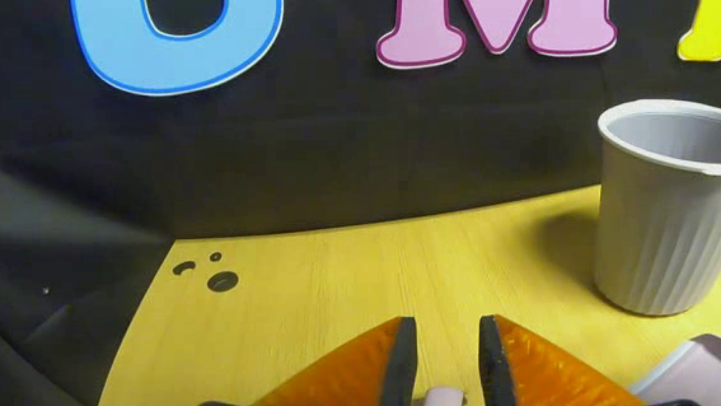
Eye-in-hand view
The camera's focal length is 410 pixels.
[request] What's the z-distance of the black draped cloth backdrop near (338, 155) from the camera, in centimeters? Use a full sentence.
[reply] The z-distance from the camera to the black draped cloth backdrop near (338, 155) is 54.4 cm.
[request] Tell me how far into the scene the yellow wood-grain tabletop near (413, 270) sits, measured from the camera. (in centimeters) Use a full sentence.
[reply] Seen from the camera, the yellow wood-grain tabletop near (413, 270) lies at a depth of 53.4 cm.
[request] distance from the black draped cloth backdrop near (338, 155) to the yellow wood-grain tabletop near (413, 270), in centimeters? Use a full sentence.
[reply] From the black draped cloth backdrop near (338, 155) to the yellow wood-grain tabletop near (413, 270) it is 20.0 cm.
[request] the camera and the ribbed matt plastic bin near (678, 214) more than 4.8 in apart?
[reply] Yes
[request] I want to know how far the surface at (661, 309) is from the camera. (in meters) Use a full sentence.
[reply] The surface at (661, 309) appears at a camera distance of 0.347 m.
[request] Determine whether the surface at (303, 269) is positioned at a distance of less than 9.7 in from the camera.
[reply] No
